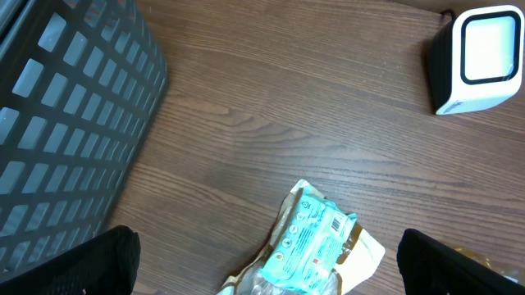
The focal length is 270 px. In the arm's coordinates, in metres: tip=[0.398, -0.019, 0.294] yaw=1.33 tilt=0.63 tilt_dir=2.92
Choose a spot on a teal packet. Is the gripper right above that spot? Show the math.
Teal packet: at (299, 265)
Going straight down, the gripper lands at: (265, 207)
Error right in the image ≈ 0.043 m
Error up in the image ≈ -0.068 m
Image right, in the arm's axes = (cos(yaw), sin(yaw)) = (cos(1.33), sin(1.33)) = (0.238, 0.971)
Image up, in the arm's axes = (-sin(yaw), cos(yaw)) = (-0.971, 0.238)
Move = error right * image right + error up * image up = 0.043 * (0.238, 0.971) + (-0.068) * (-0.971, 0.238) = (0.076, 0.026) m
Target = tip + move = (0.398, -0.019) + (0.076, 0.026) = (0.474, 0.007) m
Length of the move = sqrt(0.076^2 + 0.026^2) = 0.080 m
Lined up (within 0.02 m)? 0.080 >= 0.02, so no
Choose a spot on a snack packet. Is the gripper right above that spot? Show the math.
Snack packet: at (321, 254)
Going straight down, the gripper lands at: (265, 207)
Error right in the image ≈ 0.071 m
Error up in the image ≈ -0.056 m
Image right, in the arm's axes = (cos(yaw), sin(yaw)) = (cos(1.33), sin(1.33)) = (0.238, 0.971)
Image up, in the arm's axes = (-sin(yaw), cos(yaw)) = (-0.971, 0.238)
Move = error right * image right + error up * image up = 0.071 * (0.238, 0.971) + (-0.056) * (-0.971, 0.238) = (0.071, 0.056) m
Target = tip + move = (0.398, -0.019) + (0.071, 0.056) = (0.469, 0.037) m
Length of the move = sqrt(0.071^2 + 0.056^2) = 0.090 m
Lined up (within 0.02 m)? 0.090 >= 0.02, so no
